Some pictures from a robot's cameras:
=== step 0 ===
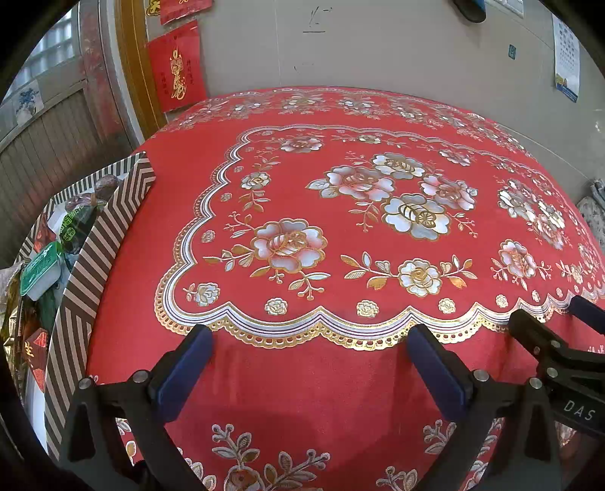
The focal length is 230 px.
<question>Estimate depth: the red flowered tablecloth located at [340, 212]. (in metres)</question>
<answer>0.168 m</answer>
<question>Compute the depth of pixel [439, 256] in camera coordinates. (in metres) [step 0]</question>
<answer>0.143 m</answer>
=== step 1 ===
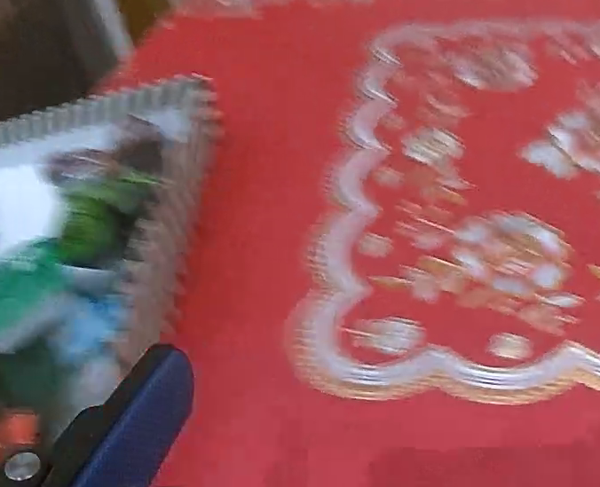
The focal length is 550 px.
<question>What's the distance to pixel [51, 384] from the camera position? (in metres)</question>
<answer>0.195 m</answer>
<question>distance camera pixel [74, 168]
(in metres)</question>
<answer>0.245 m</answer>
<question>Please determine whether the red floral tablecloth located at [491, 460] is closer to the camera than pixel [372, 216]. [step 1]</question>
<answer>yes</answer>
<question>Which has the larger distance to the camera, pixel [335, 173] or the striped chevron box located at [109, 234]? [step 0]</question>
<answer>pixel [335, 173]</answer>
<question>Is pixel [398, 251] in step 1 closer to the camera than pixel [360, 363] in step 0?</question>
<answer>no</answer>
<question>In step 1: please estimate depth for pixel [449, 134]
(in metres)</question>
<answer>0.268 m</answer>
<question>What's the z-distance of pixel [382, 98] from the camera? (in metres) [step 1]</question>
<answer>0.302 m</answer>
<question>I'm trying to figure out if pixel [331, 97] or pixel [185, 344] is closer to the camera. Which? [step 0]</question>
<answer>pixel [185, 344]</answer>
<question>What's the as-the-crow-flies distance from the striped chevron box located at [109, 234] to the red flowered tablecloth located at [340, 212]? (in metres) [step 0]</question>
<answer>0.189 m</answer>
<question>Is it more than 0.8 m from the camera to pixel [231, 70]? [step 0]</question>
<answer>no</answer>
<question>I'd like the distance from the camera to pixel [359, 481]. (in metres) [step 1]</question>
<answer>0.168 m</answer>
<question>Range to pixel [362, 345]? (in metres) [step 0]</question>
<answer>0.110 m</answer>
